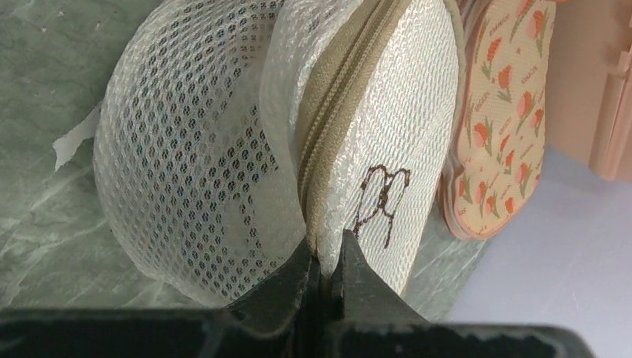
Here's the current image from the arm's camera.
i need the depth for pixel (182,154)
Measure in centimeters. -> approximately 16cm
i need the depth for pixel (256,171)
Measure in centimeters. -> approximately 15cm
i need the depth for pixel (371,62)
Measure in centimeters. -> approximately 12cm
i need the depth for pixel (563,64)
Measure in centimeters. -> approximately 45cm
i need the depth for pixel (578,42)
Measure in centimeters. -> approximately 42cm
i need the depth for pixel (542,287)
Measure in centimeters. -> approximately 65cm
